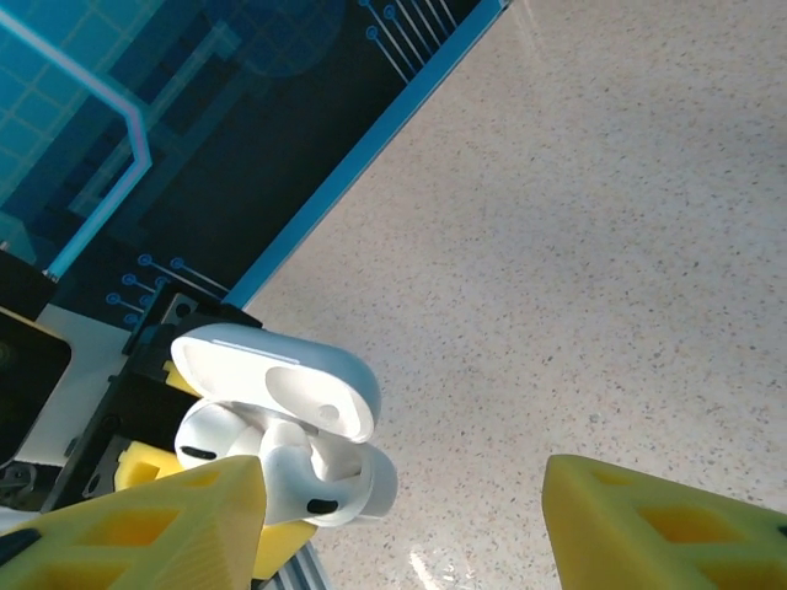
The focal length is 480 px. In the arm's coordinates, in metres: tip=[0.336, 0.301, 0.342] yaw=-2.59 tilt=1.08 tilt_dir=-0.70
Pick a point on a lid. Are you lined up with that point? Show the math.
Lid: at (315, 384)
Where the gripper would land if lowered straight down: (642, 552)
Offset right in the image ≈ -0.020 m
Offset up in the image ≈ 0.021 m
Image right, in the arm's axes = (cos(yaw), sin(yaw)) = (cos(-2.59), sin(-2.59)) = (-0.852, -0.524)
Image up, in the arm's axes = (-sin(yaw), cos(yaw)) = (0.524, -0.852)
Move = offset right × image right + offset up × image up = -0.020 × (-0.852, -0.524) + 0.021 × (0.524, -0.852) = (0.028, -0.007) m
Goal = tip + move = (0.336, 0.301) + (0.028, -0.007) = (0.364, 0.294) m
Distance to move = √(0.028² + (-0.007)²) = 0.029 m
Lined up (within 0.02 m)? 0.029 ≥ 0.02, so no
